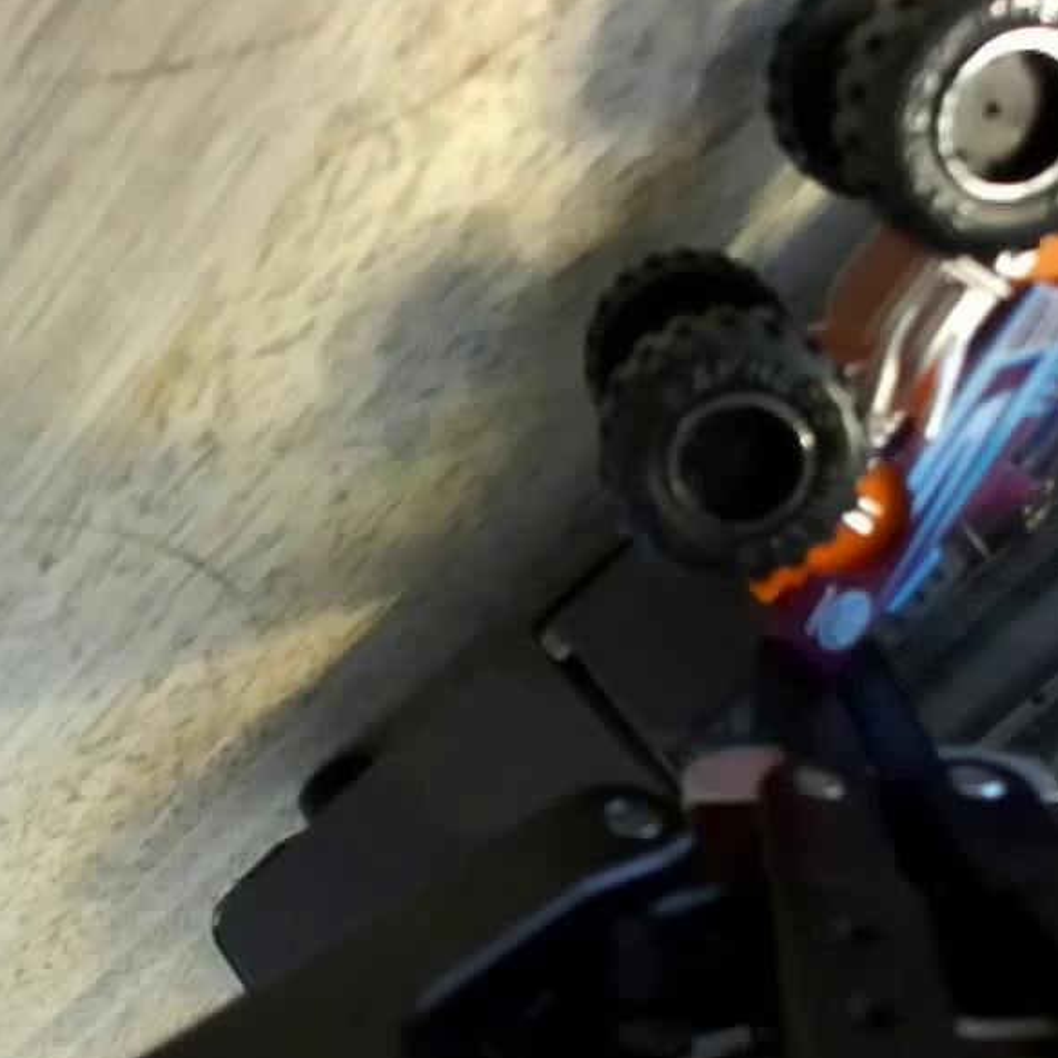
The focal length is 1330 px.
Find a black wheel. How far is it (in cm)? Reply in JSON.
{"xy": [732, 436], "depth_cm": 13.8}
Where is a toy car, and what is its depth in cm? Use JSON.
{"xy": [837, 454], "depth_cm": 14.0}
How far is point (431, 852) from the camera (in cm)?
20.1
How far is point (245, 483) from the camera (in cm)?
17.2
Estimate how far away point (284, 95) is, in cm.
13.2
